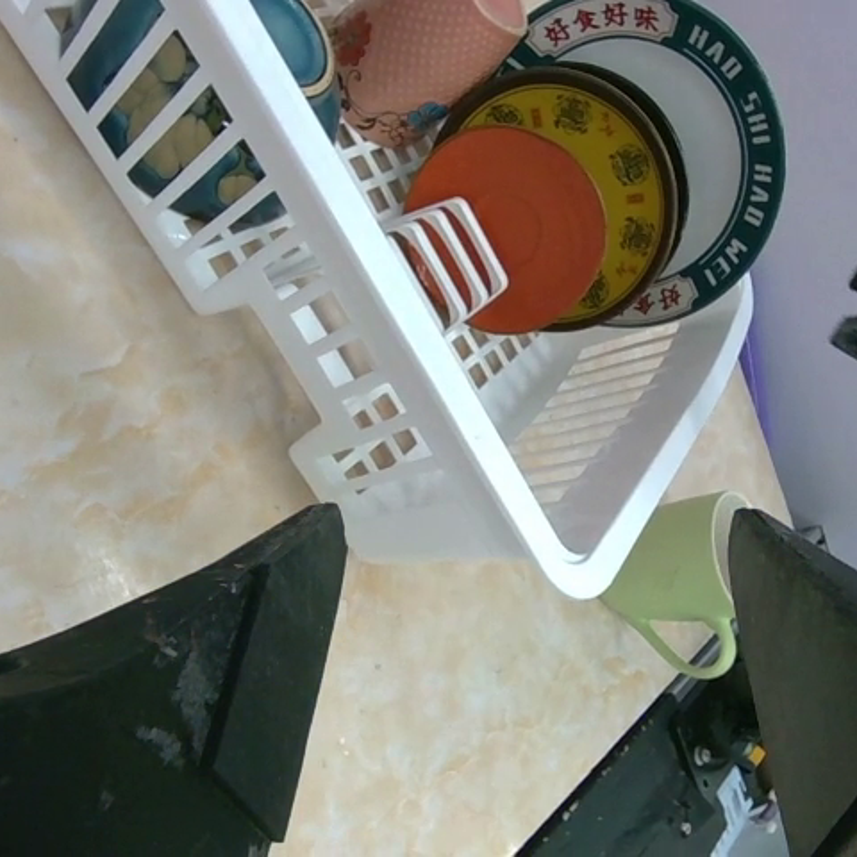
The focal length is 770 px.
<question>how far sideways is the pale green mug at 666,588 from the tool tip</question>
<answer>right 87mm</answer>
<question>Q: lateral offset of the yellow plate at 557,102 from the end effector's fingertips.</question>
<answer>right 15mm</answer>
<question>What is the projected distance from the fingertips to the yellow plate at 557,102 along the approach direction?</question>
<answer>approximately 335mm</answer>
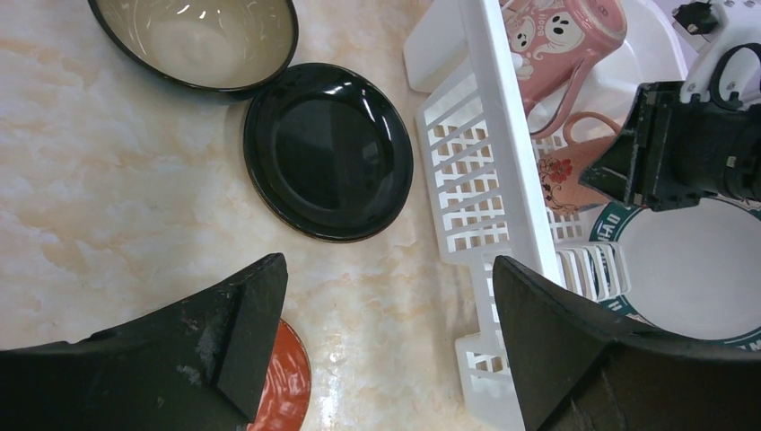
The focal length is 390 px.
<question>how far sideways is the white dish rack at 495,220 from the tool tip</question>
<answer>right 83mm</answer>
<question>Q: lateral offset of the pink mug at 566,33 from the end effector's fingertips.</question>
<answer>right 150mm</answer>
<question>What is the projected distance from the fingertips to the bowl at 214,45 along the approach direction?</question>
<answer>approximately 221mm</answer>
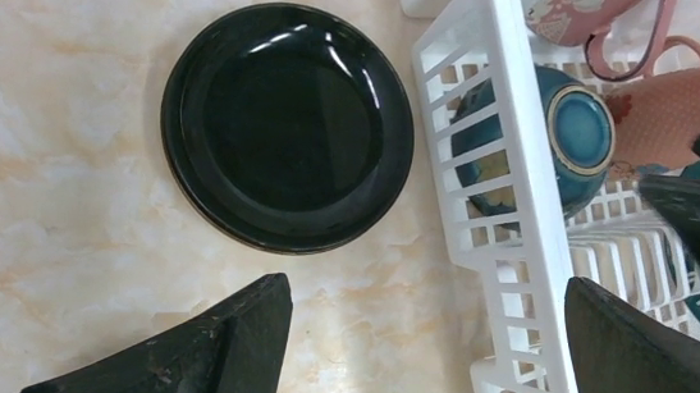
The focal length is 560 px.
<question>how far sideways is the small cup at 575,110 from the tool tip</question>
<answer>right 100mm</answer>
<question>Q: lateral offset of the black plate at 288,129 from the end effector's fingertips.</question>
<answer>left 84mm</answer>
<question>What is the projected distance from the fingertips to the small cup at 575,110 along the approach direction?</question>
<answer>approximately 211mm</answer>
